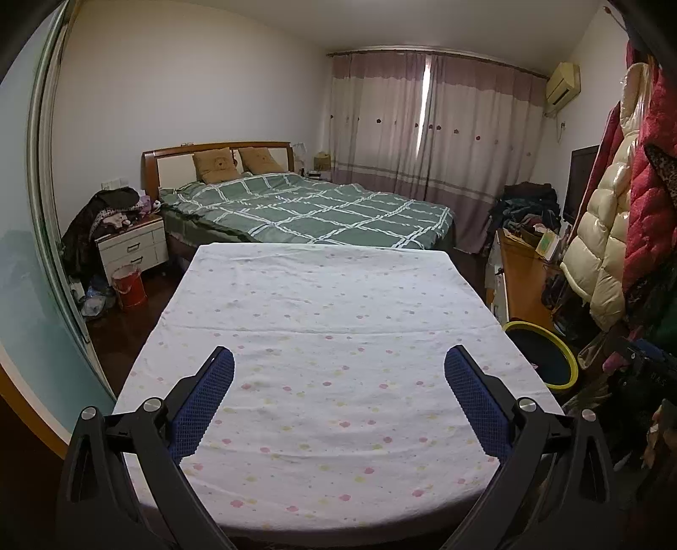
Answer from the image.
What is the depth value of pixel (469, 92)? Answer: 218 centimeters
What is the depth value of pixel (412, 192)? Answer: 304 centimeters
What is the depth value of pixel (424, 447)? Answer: 22 centimeters
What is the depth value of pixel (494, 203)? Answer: 254 centimeters
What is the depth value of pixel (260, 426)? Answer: 24 centimeters
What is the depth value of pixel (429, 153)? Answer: 277 centimeters
